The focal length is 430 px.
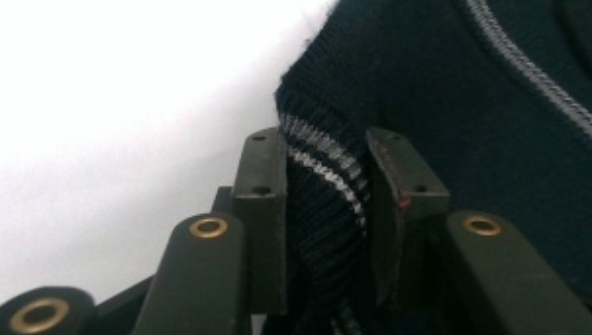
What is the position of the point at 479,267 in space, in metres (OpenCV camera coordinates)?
(0.029, 0.016, 0.067)

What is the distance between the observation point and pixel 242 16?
0.150m

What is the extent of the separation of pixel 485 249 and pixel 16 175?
0.383ft

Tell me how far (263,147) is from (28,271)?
6.6cm

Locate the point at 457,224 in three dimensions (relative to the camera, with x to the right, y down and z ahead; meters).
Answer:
(0.030, 0.011, 0.079)

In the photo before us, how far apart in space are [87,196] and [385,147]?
3.12 inches

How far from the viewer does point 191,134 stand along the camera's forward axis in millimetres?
126

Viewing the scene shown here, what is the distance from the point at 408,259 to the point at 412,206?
11 millimetres

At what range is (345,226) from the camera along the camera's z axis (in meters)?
0.099

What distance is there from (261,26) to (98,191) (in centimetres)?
7.7

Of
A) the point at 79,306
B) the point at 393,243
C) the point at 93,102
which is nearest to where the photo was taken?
the point at 79,306

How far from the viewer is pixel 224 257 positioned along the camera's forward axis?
70 millimetres

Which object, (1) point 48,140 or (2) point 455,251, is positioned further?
(1) point 48,140

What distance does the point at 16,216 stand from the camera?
11.0cm

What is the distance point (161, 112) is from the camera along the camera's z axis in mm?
128

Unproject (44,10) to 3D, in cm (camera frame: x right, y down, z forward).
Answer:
(-7.9, -4.9, 13.7)

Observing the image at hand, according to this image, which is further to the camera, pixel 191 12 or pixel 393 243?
pixel 191 12

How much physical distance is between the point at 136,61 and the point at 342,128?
2.74 inches

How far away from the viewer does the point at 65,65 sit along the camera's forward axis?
0.429ft

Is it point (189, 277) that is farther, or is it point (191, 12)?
point (191, 12)

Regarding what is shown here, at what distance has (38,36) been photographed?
0.436 ft

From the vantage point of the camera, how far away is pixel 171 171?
120 millimetres

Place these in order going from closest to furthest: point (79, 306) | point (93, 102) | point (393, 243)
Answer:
point (79, 306) < point (393, 243) < point (93, 102)
